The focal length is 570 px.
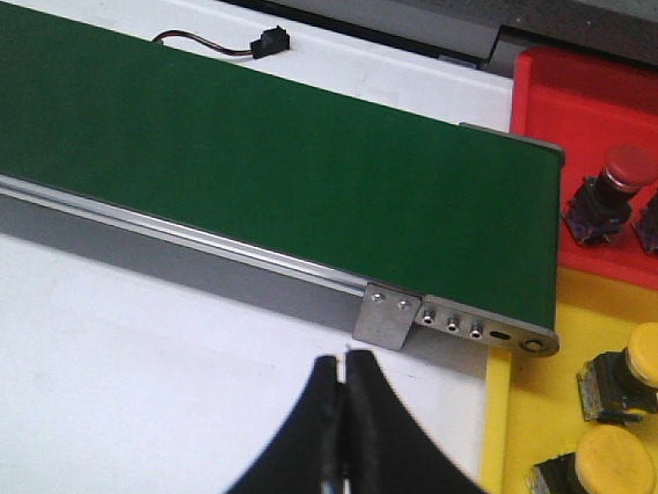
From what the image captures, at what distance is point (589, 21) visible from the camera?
0.480 m

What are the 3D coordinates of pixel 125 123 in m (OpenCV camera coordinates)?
(-0.134, -0.082, 0.382)

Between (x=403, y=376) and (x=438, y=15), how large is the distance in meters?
0.347

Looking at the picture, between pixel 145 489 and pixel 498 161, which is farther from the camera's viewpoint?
pixel 498 161

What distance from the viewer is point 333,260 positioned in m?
0.335

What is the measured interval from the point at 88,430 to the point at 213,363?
7.9cm

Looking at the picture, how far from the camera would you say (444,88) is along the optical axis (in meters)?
0.542

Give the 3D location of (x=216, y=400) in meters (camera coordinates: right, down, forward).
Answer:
(-0.069, 0.094, 0.354)

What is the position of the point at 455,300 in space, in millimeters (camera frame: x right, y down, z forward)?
(73, 31, 325)

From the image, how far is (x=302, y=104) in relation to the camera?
0.406 m

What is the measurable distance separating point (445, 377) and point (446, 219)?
0.345 feet

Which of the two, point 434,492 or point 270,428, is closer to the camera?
point 434,492

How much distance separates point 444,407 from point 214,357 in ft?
0.495

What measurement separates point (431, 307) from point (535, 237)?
87 millimetres

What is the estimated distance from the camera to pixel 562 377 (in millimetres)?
377

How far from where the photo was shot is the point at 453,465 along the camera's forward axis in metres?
0.075

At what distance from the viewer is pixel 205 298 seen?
39.4cm

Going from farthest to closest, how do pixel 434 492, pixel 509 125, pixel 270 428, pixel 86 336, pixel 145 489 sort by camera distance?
pixel 509 125 → pixel 86 336 → pixel 270 428 → pixel 145 489 → pixel 434 492

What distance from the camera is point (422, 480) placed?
71 millimetres

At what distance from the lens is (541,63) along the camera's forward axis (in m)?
0.530

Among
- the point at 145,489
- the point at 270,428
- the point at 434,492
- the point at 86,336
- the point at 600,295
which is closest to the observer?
the point at 434,492

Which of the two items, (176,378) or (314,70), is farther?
(314,70)

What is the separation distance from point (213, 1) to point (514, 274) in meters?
0.431
